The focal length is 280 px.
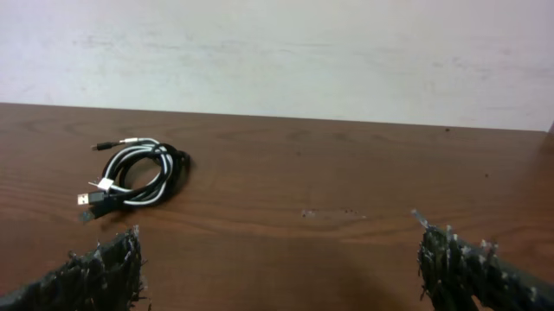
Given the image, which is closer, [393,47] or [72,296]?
[72,296]

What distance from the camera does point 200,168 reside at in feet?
1.427

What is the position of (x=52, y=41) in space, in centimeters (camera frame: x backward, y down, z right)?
(-56.2, -22.8, -44.9)

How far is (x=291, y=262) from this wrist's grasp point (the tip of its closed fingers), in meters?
0.212

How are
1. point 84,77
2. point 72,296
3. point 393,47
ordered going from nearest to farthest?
point 72,296 < point 393,47 < point 84,77

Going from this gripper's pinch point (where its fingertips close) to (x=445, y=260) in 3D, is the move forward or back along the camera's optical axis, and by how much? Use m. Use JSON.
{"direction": "back", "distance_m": 0.017}

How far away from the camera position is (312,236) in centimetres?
32.3

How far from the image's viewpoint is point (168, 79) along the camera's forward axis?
23.02 inches

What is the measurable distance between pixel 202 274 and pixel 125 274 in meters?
0.203

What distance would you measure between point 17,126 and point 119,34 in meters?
0.258

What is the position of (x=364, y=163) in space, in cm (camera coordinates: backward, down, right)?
(-46.5, 1.6, 15.0)

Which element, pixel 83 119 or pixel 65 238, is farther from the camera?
pixel 83 119

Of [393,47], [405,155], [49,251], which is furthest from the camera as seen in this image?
[393,47]

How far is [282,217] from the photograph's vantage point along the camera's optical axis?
1.143 feet

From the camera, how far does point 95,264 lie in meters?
0.076

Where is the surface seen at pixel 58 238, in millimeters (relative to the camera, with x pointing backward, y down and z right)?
(-305, 92, -237)

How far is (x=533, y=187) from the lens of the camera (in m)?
0.424

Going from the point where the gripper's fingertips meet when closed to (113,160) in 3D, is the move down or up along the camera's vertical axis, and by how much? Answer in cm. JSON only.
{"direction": "up", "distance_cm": 2.7}

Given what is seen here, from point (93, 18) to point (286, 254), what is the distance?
1.865 feet

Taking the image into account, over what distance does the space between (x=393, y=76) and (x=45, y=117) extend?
71.3 cm

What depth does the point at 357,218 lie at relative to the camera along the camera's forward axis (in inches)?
13.81

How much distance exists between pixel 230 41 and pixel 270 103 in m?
0.145

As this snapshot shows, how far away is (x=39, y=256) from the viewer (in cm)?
28.4

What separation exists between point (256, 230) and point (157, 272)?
112 mm

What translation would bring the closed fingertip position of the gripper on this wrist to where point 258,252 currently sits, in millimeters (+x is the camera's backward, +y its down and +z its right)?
(-204, 70, -17)

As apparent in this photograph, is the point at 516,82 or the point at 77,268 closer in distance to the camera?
the point at 77,268

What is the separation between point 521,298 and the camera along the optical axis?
2.31 inches
